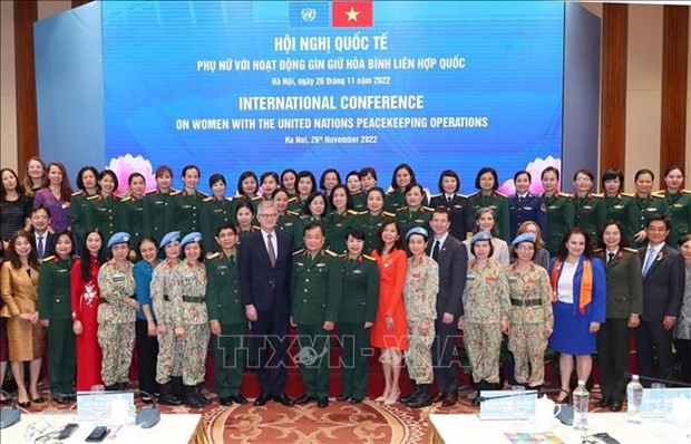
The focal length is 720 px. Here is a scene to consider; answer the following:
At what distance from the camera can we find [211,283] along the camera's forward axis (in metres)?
5.16

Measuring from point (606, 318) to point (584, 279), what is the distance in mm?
408

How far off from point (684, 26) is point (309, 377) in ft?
21.1

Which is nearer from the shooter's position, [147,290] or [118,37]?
[147,290]

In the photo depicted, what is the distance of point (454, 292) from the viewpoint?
514 centimetres

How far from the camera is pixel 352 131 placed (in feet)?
24.7

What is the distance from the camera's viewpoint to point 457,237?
6160mm

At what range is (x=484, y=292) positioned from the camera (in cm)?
512

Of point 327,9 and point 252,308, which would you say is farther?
point 327,9

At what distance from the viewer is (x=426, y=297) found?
5145mm

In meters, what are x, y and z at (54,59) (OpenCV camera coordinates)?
(-3.11, -1.73, 7.68)

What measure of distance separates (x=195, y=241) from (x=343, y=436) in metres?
1.70

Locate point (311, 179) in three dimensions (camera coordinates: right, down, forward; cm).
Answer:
(-29, -37, 613)

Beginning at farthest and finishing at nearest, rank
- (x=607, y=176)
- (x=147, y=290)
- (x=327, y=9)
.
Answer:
(x=327, y=9) > (x=607, y=176) > (x=147, y=290)

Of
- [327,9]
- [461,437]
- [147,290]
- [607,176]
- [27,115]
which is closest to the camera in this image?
[461,437]

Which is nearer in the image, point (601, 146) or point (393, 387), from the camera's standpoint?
point (393, 387)

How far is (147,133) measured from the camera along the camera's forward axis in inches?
295

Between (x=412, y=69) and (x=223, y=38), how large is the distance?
6.54ft

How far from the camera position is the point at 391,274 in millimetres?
5195

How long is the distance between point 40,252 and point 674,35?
744 centimetres

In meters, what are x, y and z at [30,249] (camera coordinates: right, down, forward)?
(-2.31, 0.20, 5.30)

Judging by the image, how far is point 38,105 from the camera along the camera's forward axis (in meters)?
7.84

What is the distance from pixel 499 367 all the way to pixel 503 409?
7.72ft
